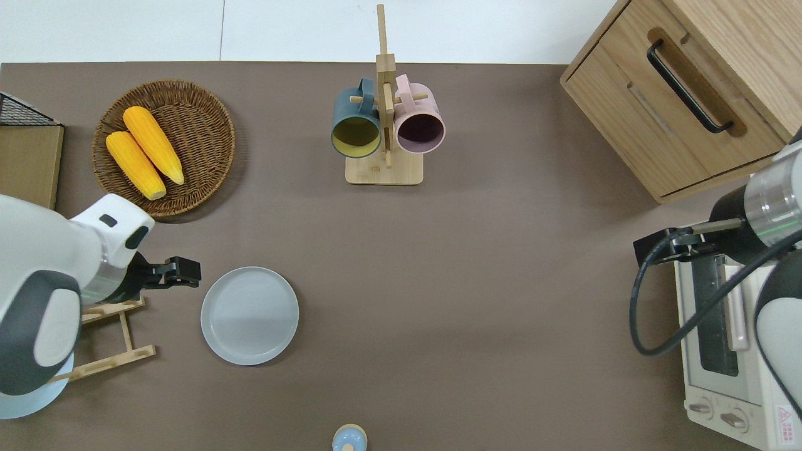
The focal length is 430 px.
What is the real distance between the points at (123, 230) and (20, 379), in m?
0.177
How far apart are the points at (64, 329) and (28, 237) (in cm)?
9.1
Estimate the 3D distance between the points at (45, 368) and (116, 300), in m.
0.163
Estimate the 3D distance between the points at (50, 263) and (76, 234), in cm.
4.8
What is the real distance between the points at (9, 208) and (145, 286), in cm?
23.5
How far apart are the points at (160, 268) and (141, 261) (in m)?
0.031
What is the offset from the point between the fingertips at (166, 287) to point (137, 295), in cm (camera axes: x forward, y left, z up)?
-0.6, 4.2, -1.2
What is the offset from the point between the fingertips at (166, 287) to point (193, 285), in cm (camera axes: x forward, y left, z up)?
-1.3, -4.8, 0.5
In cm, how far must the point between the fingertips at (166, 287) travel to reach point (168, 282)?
7.8
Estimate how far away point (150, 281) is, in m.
0.585
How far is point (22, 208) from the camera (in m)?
0.384
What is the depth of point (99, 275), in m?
0.472
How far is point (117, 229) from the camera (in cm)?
49.3
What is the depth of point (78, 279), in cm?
44.6
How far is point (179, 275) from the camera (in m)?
0.584
